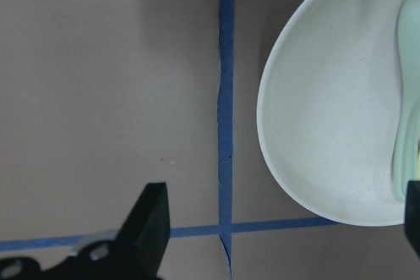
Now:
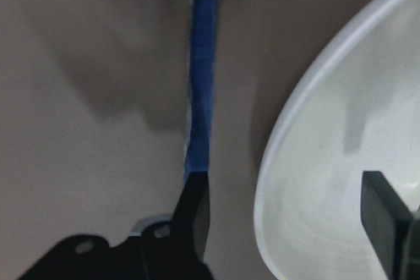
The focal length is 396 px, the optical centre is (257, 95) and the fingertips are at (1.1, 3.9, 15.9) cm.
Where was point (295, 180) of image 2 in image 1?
[290, 118]
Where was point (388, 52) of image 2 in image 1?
[340, 26]
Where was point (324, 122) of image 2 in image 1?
[304, 72]
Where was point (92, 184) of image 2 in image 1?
[162, 110]
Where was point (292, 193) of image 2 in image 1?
[289, 128]
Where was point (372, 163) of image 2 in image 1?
[346, 110]
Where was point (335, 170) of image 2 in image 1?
[319, 114]
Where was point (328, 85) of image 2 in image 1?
[300, 43]
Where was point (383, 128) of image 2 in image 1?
[348, 82]
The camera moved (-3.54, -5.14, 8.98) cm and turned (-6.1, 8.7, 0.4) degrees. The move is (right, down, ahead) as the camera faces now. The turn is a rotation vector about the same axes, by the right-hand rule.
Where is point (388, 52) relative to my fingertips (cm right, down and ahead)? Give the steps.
Same point in image 1: (340, 26)
Lens distortion: small
Corrected for the turn = (340, 26) rotated by (6.1, -8.7, -0.4) degrees = (279, -17)
Parallax in x = 279 − 388 = -109 px
Pixels from centre = 279 − 257 = 22 px
Depth = (focal length × move right − pixels from centre × move ahead) / parallax = (396 × (-3.54) − 22 × 8.98) / (-109) = (-1401.84 − 197.56) / (-109) = -1599.4 / (-109) = 14.7 cm
Right of the camera = (x − centre x) × depth / focal length = (388 − 257) × 14.7 / 396 = 4.9 cm
Down from the camera = (y − centre y) × depth / focal length = (52 − 95) × 14.7 / 396 = -1.6 cm
From the fingertips = (right, down, depth) − fingertips = (4.9, -1.6, 14.7) − (1.1, 3.9, 15.9) = (3.8, -5.5, -1.2) cm
Between the fingers? no
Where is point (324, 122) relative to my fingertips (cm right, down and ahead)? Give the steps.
Same point in image 1: (304, 72)
Lens distortion: small
Corrected for the turn = (304, 72) rotated by (6.1, -8.7, -0.4) degrees = (243, 29)
Parallax in y = 29 − 122 = -93 px
Pixels from centre = 29 − 95 = -66 px
Depth = (focal length × move down − pixels from centre × move ahead) / parallax = (396 × (-5.14) − (-66) × 8.98) / (-93) = (-2035.44 − (-592.68)) / (-93) = -1442.76 / (-93) = 15.5 cm
Right of the camera = (x − centre x) × depth / focal length = (324 − 257) × 15.5 / 396 = 2.6 cm
Down from the camera = (y − centre y) × depth / focal length = (122 − 95) × 15.5 / 396 = 1.1 cm
From the fingertips = (right, down, depth) − fingertips = (2.6, 1.1, 15.5) − (1.1, 3.9, 15.9) = (1.5, -2.8, -0.4) cm
Between the fingers? no
